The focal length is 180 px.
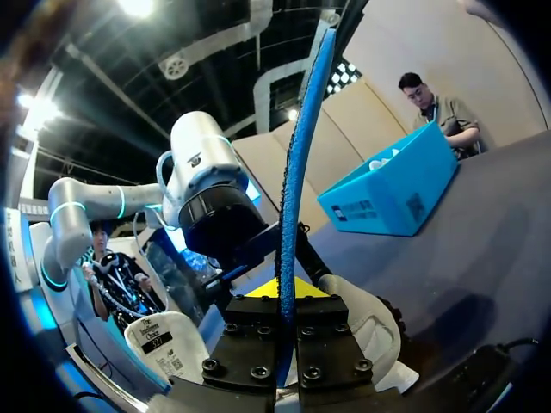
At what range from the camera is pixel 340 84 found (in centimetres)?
408.7

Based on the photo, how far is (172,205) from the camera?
25.0 centimetres

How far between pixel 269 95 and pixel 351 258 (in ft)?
17.350

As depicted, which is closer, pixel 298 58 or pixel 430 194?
pixel 430 194

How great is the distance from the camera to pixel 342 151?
228.1 centimetres

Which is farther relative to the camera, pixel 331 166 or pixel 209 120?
pixel 331 166

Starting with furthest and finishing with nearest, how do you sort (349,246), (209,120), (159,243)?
(159,243) → (349,246) → (209,120)

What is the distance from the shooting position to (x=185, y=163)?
20.8 centimetres

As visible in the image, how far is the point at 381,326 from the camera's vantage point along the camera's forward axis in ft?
0.289

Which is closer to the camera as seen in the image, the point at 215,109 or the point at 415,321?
the point at 415,321

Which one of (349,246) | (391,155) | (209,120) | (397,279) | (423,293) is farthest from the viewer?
(391,155)

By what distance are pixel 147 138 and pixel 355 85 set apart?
449.7 centimetres

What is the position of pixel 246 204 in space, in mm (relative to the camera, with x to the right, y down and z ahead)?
(-35, -6, 152)

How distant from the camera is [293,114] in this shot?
502.1 cm

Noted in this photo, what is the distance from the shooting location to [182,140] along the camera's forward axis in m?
0.229

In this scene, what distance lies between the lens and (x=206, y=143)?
0.221 meters

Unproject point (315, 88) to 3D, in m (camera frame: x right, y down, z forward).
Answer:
(0.013, -0.057, 0.068)

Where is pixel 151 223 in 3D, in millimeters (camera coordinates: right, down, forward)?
(-493, 42, 517)

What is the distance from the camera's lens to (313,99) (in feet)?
0.229

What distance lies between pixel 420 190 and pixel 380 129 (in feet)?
7.831

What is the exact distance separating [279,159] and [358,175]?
163.1 cm

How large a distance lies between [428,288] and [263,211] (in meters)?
1.740
